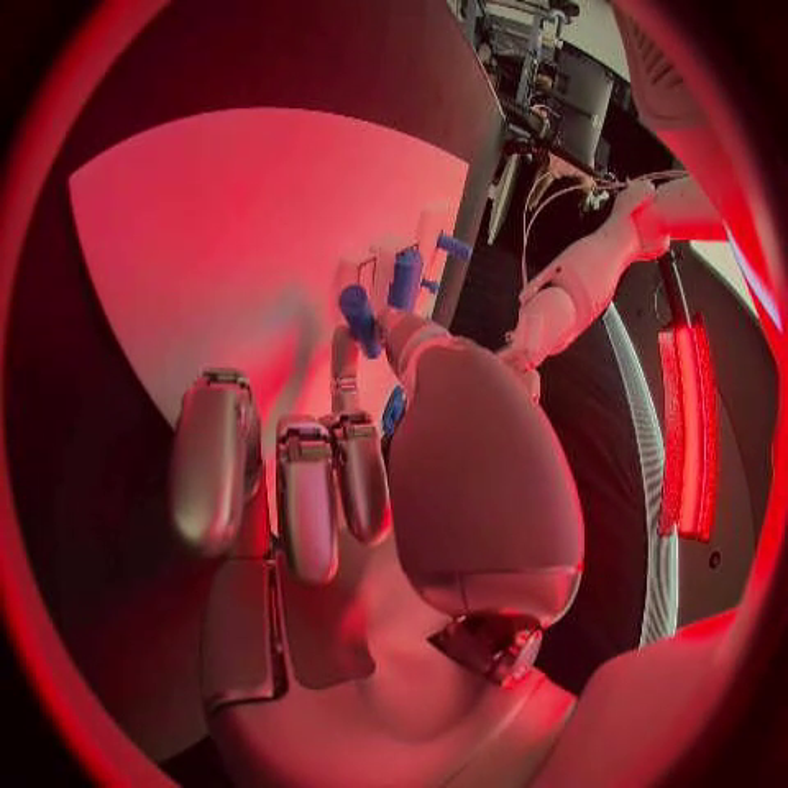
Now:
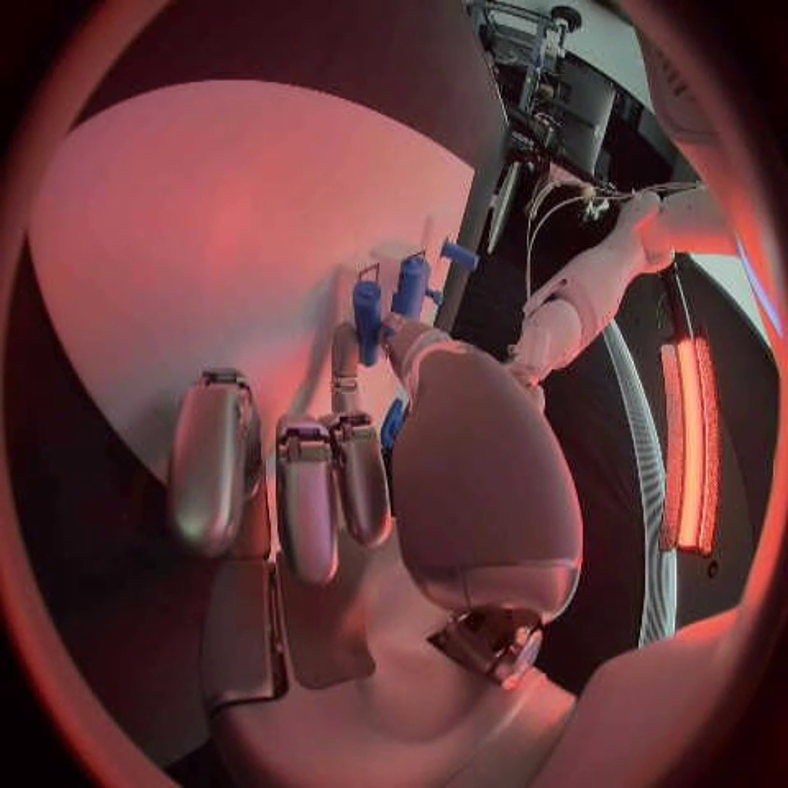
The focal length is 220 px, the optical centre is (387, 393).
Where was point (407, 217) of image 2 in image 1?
[402, 213]
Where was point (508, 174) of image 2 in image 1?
[507, 166]
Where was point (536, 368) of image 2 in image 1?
[531, 353]
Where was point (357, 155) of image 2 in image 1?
[353, 160]
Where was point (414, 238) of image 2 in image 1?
[409, 232]
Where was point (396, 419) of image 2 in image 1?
[397, 406]
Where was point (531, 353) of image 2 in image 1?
[526, 339]
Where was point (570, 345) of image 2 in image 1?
[565, 331]
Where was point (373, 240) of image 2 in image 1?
[370, 236]
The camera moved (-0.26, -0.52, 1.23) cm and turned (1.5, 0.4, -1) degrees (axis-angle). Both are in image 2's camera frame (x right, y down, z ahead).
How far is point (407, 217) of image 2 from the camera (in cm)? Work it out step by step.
Same point in image 1: (402, 213)
Lens distortion: too large to triangulate
Depth ~ 14.7 cm
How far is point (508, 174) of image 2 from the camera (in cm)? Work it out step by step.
Same point in image 1: (507, 166)
Lens distortion: too large to triangulate
Depth ~ 103.9 cm
